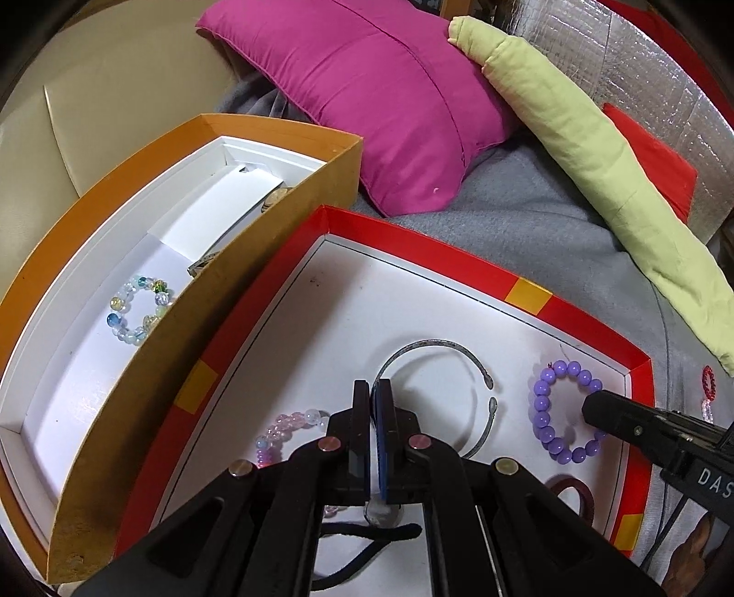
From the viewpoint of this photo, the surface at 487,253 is 20 centimetres away.
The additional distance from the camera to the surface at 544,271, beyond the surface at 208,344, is 8 centimetres.
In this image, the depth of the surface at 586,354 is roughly 15 centimetres.
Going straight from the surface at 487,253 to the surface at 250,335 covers 18 centimetres.
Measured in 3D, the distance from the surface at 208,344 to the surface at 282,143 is 17 centimetres.
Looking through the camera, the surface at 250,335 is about 14 centimetres away.
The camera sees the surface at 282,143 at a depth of 19 centimetres.
